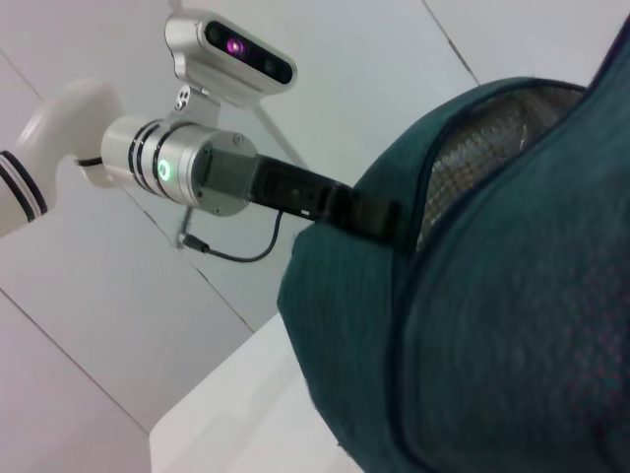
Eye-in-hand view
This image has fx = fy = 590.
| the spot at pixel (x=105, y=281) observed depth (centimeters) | 146.0 |
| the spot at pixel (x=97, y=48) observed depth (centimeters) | 138.0 |
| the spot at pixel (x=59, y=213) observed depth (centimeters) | 142.3 |
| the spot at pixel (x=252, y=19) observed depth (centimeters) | 108.4 |
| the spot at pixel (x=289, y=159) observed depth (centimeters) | 145.5 |
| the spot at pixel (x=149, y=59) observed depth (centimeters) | 139.5 |
